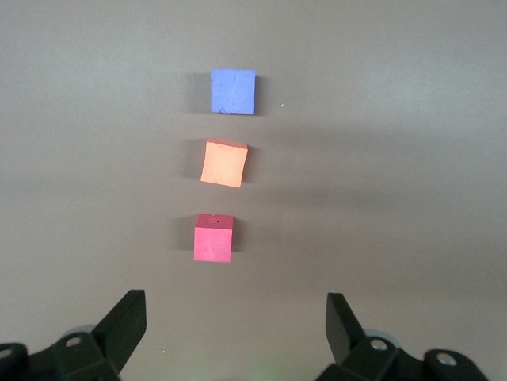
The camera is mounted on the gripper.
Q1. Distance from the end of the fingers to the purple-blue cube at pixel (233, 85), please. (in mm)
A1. approximately 343 mm

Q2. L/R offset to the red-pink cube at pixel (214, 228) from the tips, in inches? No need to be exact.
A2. left 2 in

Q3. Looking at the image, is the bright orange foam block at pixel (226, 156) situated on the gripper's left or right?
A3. left

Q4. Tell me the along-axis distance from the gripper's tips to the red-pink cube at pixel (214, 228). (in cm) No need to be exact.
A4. approximately 33 cm

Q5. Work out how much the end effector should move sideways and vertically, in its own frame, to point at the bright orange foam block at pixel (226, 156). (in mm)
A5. left 35 mm, up 91 mm

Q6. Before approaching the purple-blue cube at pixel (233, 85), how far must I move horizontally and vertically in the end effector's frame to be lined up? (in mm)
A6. left 22 mm, up 190 mm

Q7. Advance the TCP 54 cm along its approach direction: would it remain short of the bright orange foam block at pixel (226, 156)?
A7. no

